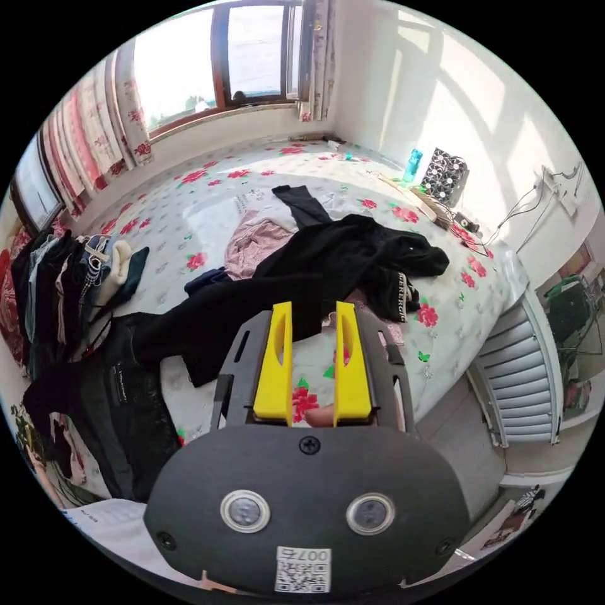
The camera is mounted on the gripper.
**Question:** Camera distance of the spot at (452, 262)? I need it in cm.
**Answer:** Around 65.3 cm

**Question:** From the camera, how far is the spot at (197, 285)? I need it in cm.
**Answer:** Around 55.5 cm

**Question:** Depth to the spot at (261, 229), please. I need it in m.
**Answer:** Around 0.611 m

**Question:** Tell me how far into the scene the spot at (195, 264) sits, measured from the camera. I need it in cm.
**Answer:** Around 63.0 cm

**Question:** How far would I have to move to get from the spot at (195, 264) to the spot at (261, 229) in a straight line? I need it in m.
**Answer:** Around 0.307 m

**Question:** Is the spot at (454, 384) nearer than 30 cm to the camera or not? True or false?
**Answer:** False

